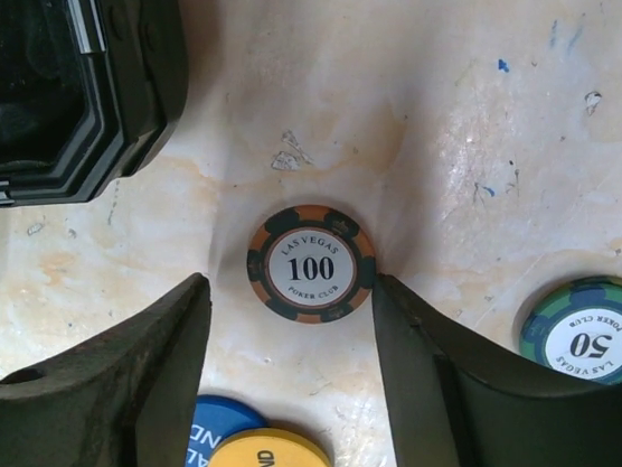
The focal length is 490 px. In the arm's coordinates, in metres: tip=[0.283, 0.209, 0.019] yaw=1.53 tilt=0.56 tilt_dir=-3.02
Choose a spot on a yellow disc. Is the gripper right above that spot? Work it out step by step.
Yellow disc: at (265, 454)
Spot straight below the gripper: (294, 280)
Offset right in the image ~ -0.010 m
Offset up in the image ~ -0.069 m
Image right, in the arm's axes = (cos(yaw), sin(yaw)) = (cos(1.53), sin(1.53)) = (0.041, 0.999)
Image up, in the arm's axes = (-sin(yaw), cos(yaw)) = (-0.999, 0.041)
Move = offset right * image right + offset up * image up = -0.010 * (0.041, 0.999) + (-0.069) * (-0.999, 0.041) = (0.069, -0.013) m
Goal = tip + move = (0.283, 0.209) + (0.069, -0.013) = (0.352, 0.196) m
Length of the move = sqrt(0.069**2 + (-0.013)**2) = 0.070 m
Lined up (within 0.02 m)? 0.070 >= 0.02, so no
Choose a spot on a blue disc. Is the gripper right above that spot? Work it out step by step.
Blue disc: at (225, 417)
Spot straight below the gripper: (294, 280)
Offset right in the image ~ -0.026 m
Offset up in the image ~ -0.057 m
Image right, in the arm's axes = (cos(yaw), sin(yaw)) = (cos(1.53), sin(1.53)) = (0.041, 0.999)
Image up, in the arm's axes = (-sin(yaw), cos(yaw)) = (-0.999, 0.041)
Move = offset right * image right + offset up * image up = -0.026 * (0.041, 0.999) + (-0.057) * (-0.999, 0.041) = (0.056, -0.028) m
Goal = tip + move = (0.283, 0.209) + (0.056, -0.028) = (0.339, 0.181) m
Length of the move = sqrt(0.056**2 + (-0.028)**2) = 0.063 m
Lined up (within 0.02 m)? 0.063 >= 0.02, so no
